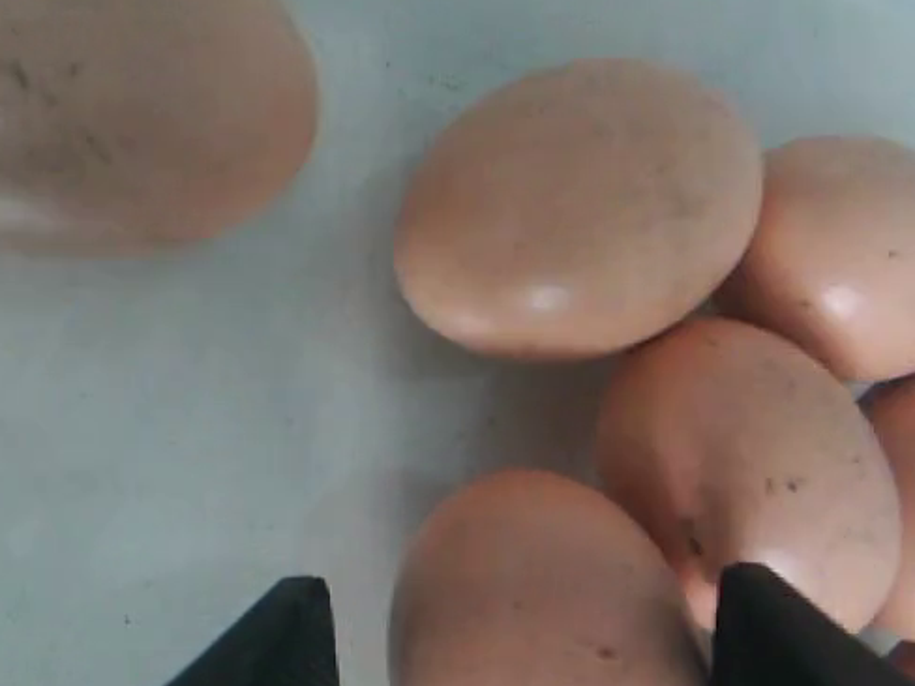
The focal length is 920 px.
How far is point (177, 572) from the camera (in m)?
0.14
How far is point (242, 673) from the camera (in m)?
0.09
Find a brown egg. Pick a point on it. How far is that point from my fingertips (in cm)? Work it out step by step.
Where the fingertips would meet: at (523, 643), depth ≈ 12.0 cm
Brown egg: at (548, 662), depth ≈ 10.9 cm
Forward = object depth − fingertip depth = 10.9 − 12.0 = -1.1 cm
Right of the fingertips ≈ 0.3 cm
Down from the fingertips ≈ -0.1 cm
Distance = √(forward² + right² + down²) = √((-1.1)² + 0.3² + (-0.1)²) = 1.1 cm
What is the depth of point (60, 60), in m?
0.09
